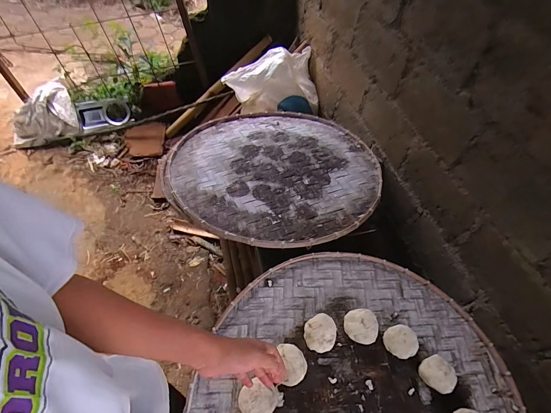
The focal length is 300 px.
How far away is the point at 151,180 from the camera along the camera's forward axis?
5.518 feet

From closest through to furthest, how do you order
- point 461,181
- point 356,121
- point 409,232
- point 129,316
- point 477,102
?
point 129,316
point 477,102
point 461,181
point 409,232
point 356,121

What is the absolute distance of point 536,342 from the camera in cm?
72.1

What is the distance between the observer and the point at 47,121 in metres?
1.620

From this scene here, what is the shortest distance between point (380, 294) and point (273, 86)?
3.249 ft

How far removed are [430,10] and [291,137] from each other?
1.781 ft

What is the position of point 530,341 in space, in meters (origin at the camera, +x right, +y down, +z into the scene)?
(0.626, 0.331, 0.737)

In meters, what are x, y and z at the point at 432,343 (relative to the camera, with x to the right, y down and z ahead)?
(0.380, 0.331, 0.726)

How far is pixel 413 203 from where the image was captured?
1034mm

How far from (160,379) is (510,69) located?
0.942 m

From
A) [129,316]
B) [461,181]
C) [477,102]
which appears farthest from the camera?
[461,181]

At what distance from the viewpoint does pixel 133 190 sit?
1633mm

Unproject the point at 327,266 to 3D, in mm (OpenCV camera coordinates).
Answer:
(139, 160, 798)

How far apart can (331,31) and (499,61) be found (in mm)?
782

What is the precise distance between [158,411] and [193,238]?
1.042m

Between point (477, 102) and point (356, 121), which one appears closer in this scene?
point (477, 102)

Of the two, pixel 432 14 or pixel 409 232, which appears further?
pixel 409 232

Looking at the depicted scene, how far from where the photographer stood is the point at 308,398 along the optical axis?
0.637m

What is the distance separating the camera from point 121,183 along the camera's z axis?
1.639 meters

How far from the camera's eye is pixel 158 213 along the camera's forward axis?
1.582m

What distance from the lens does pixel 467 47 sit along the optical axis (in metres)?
0.718

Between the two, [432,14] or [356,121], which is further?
[356,121]

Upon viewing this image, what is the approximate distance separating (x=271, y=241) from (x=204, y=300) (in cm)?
71.8
